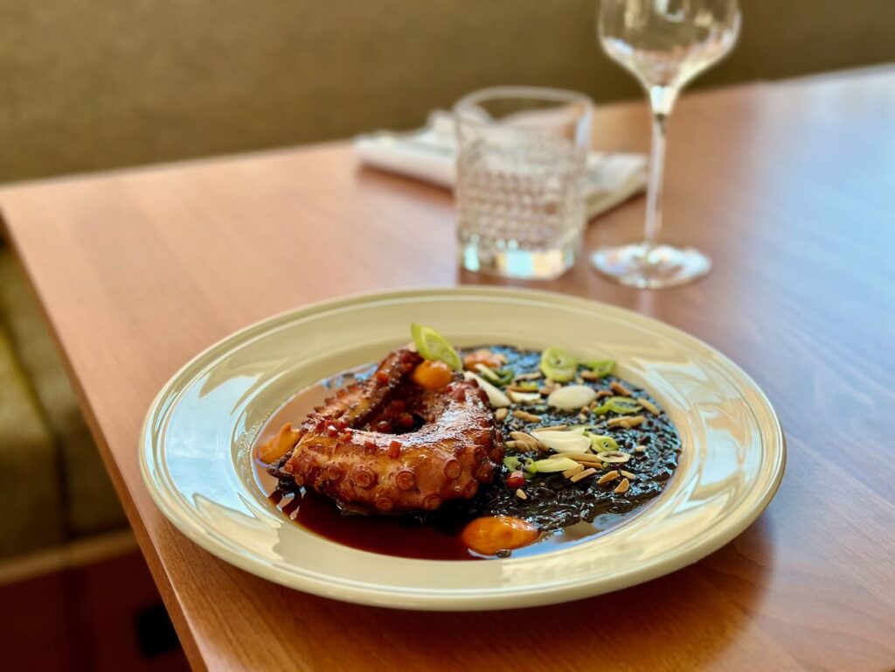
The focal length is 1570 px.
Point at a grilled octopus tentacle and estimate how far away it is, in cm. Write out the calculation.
Location: (398, 456)
Opposite edges: (286, 459), (500, 435)
Apparent size = √((500 − 286)² + (459 − 435)²) = 215 px
Actual size ≈ 8.4 cm
Depth = focal length × actual size / apparent size = 1570 × 8.4 / 215 = 61.3 cm
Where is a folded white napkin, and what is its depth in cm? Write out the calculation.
Location: (442, 153)
Opposite edges: (353, 143), (643, 183)
Apparent size = √((643 − 353)² + (183 − 143)²) = 293 px
Actual size ≈ 19.8 cm
Depth = focal length × actual size / apparent size = 1570 × 19.8 / 293 = 106.1 cm
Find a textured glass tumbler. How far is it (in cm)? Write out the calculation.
Location: (522, 180)
Opposite edges: (516, 276), (525, 88)
Apparent size = √((525 − 516)² + (276 − 88)²) = 188 px
Actual size ≈ 10.7 cm
Depth = focal length × actual size / apparent size = 1570 × 10.7 / 188 = 89.4 cm
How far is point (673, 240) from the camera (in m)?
0.947
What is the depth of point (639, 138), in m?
1.157
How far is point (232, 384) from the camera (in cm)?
70.4
